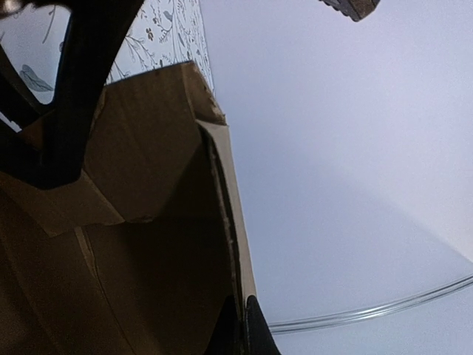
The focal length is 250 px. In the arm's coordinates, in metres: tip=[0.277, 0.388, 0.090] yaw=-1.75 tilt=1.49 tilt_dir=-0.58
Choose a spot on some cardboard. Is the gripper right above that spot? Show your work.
Cardboard: pixel (123, 260)
Where the gripper would land: (91, 301)
Error right in the picture ≈ -0.001 m
Error up in the picture ≈ 0.024 m
Picture right, in the arm's axes = (cos(yaw), sin(yaw)) = (cos(-1.75), sin(-1.75)) = (-0.178, -0.984)
Picture up, in the arm's axes = (-sin(yaw), cos(yaw)) = (0.984, -0.178)
Move = error right × picture right + error up × picture up = -0.001 × (-0.178, -0.984) + 0.024 × (0.984, -0.178) = (0.024, -0.003) m
Goal = tip + move = (0.277, 0.388) + (0.024, -0.003) = (0.301, 0.385) m
Distance to move = √(0.024² + (-0.003)²) = 0.024 m
Lined up (within 0.02 m)? 0.024 ≥ 0.02, so no
